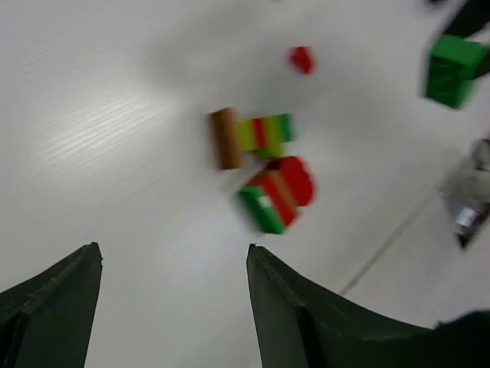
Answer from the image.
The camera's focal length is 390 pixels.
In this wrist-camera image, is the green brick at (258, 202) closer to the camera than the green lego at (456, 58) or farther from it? farther
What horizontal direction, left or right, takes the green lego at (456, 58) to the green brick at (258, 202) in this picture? left
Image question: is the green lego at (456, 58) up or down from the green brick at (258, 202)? up
